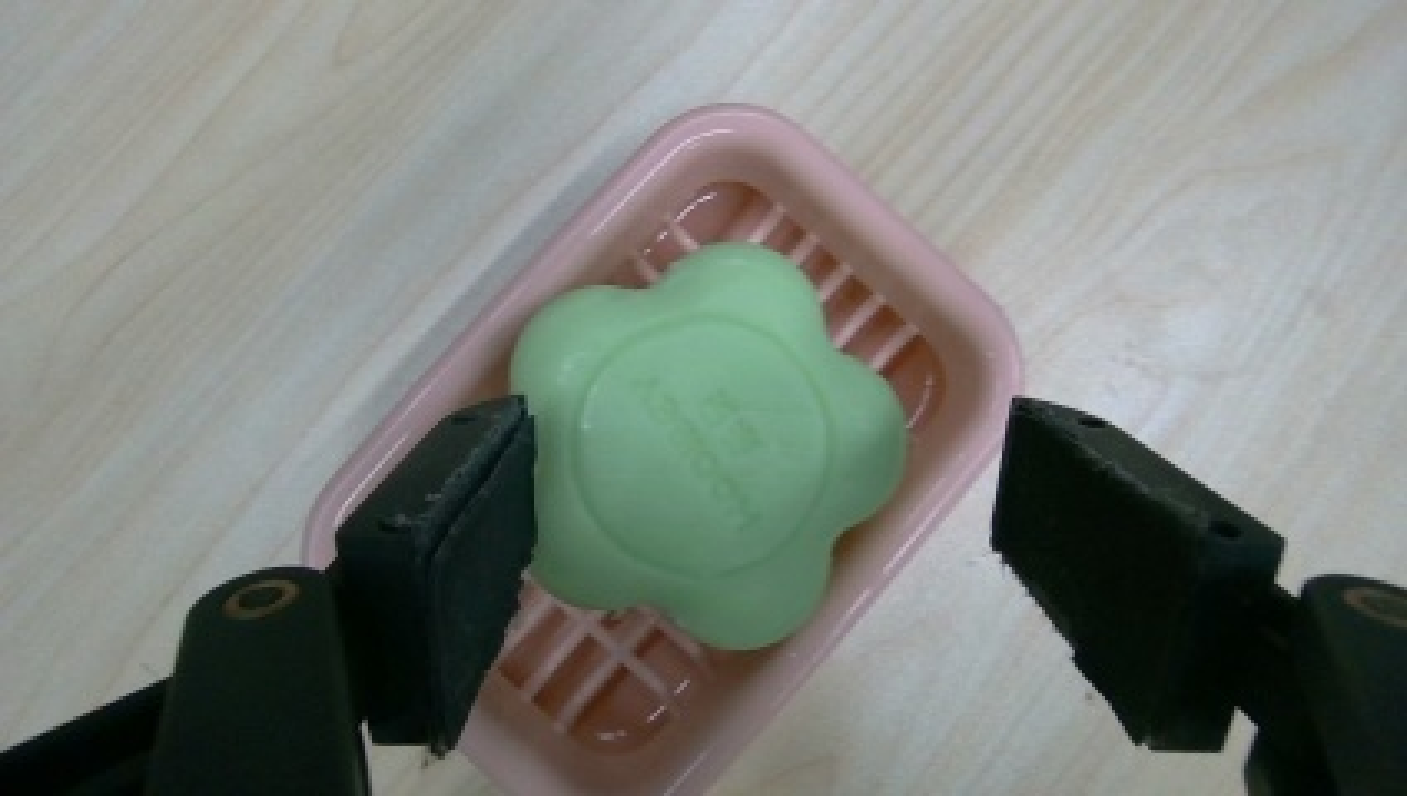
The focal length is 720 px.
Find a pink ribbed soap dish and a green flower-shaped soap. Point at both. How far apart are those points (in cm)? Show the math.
Pink ribbed soap dish: at (960, 333), depth ≈ 13.4 cm
Green flower-shaped soap: at (715, 442), depth ≈ 10.7 cm
Gap in the image plane ≈ 5.0 cm
Depth gap = 13.4 − 10.7 = 2.7 cm
Total distance = √(gap in the image plane² + depth gap²) = √(5.0² + 2.7²) = 5.7 cm
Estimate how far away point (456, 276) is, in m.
0.159
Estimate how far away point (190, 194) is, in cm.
15.7
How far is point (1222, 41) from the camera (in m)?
0.169
